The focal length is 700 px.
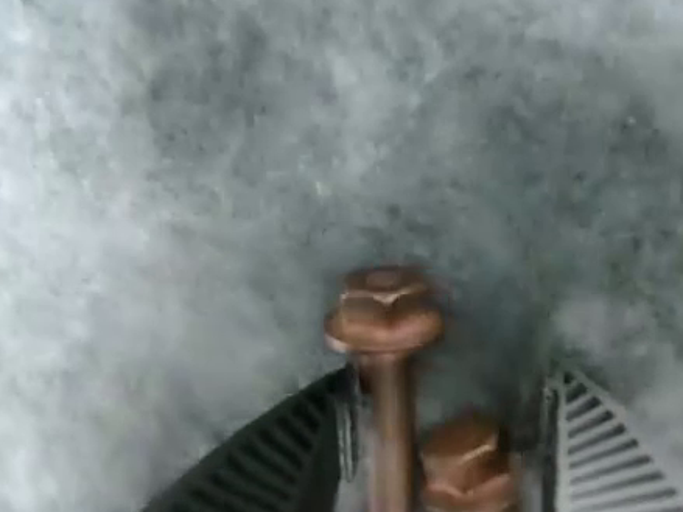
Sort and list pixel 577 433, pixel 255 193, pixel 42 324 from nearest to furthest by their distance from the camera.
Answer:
pixel 577 433
pixel 255 193
pixel 42 324

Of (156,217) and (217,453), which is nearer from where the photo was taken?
(217,453)

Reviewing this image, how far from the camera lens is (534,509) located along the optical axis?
0.372 ft

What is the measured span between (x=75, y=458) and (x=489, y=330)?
3.61 inches

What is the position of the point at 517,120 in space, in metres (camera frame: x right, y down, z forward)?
(0.027, -0.020, 0.105)

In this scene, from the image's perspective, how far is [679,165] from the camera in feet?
0.326

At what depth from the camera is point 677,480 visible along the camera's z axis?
0.087m

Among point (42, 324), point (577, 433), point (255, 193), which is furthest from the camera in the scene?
point (42, 324)

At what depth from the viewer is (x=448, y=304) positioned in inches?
4.57

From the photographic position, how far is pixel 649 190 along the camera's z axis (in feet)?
0.333

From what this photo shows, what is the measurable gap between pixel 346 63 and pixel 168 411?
76 mm

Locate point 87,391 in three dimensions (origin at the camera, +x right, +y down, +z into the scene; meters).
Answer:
(-0.050, 0.027, 0.143)

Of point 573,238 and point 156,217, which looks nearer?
point 573,238

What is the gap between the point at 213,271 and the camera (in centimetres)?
12.7

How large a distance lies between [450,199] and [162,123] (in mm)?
50

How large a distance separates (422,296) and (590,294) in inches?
1.05

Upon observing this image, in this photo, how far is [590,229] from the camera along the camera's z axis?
0.106 metres

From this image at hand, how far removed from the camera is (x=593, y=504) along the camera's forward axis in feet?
0.279

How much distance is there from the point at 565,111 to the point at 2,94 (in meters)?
0.096

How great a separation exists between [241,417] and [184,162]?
0.161 ft

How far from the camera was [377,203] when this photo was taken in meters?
0.115

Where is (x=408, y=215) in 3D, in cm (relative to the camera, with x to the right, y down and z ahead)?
(1.1, -0.7, 11.4)

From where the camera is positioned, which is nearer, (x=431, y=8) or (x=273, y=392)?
(x=431, y=8)
